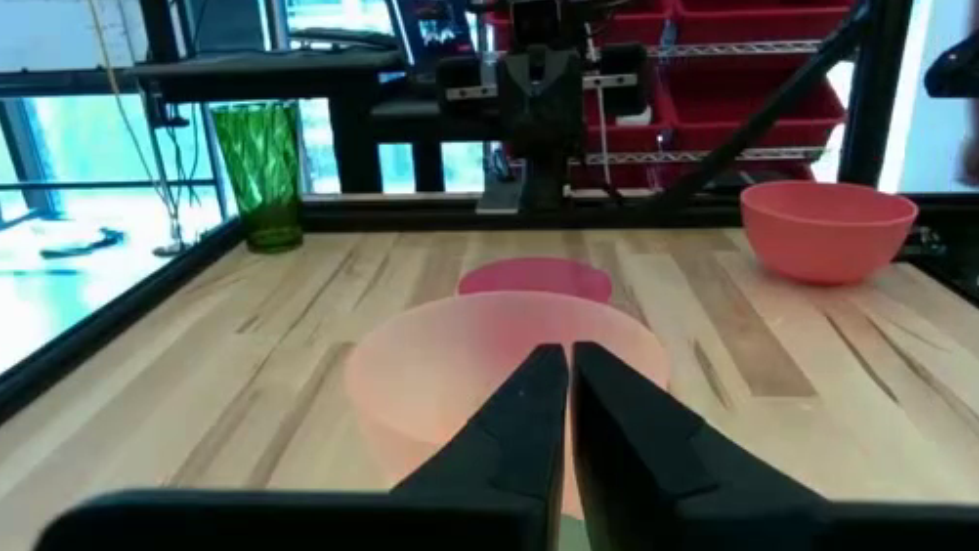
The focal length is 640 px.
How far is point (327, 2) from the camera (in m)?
1.16
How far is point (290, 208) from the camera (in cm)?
70.4
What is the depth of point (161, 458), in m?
0.37
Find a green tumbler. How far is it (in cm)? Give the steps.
Location: (256, 126)
Edge pixels: (229, 178), (297, 176)
Span in pixels = sqrt((297 - 229)**2 + (178 - 176)**2) = 68 px
Actual span ~ 7.1 cm
Distance from the camera = focal length * actual span / span in pixels = 640 * 7.1 / 68 = 66.8 cm
